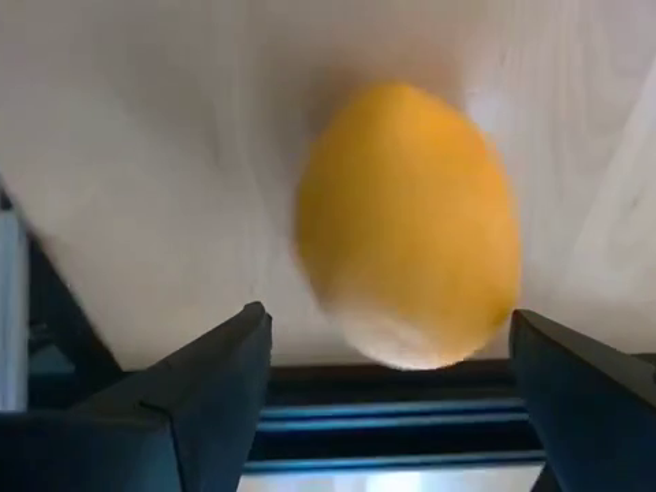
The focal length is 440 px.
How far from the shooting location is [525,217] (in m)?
0.136

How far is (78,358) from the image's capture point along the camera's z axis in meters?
0.188

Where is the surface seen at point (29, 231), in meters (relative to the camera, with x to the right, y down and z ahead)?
(-0.093, -0.004, 0.145)

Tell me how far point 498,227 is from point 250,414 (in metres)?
0.066

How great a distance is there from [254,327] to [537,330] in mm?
59

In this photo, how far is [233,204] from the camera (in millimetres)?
136

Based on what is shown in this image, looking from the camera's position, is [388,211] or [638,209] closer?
[388,211]

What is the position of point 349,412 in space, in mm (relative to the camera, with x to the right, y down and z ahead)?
(9, 69, 183)

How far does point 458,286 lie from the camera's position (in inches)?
3.68

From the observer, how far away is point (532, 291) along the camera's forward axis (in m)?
0.157

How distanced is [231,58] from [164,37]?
0.050 feet

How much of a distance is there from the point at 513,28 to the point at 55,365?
0.200 m

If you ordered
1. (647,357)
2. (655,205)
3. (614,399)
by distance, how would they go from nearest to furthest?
1. (614,399)
2. (655,205)
3. (647,357)

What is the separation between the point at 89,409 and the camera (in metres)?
0.061

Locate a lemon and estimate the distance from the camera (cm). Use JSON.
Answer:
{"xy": [409, 226], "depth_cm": 9.1}

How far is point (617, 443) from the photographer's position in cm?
6.8

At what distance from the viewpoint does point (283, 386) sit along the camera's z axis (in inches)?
7.32

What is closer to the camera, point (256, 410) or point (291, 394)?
point (256, 410)
